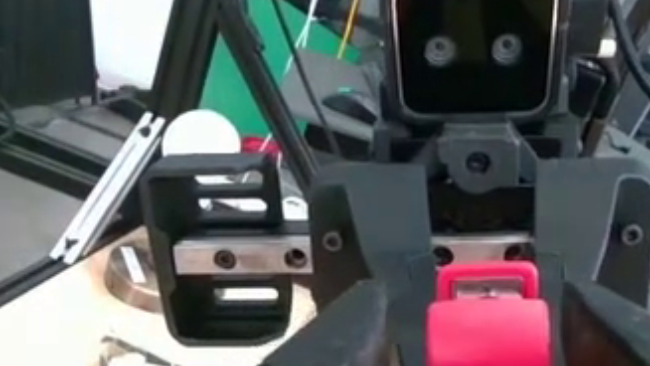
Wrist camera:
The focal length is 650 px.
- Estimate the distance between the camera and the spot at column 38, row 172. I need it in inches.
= 26.8
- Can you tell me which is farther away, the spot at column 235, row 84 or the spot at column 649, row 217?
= spot at column 235, row 84
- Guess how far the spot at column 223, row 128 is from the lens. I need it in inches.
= 20.6
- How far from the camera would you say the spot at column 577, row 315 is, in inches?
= 3.6
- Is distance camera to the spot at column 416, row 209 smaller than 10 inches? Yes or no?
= yes
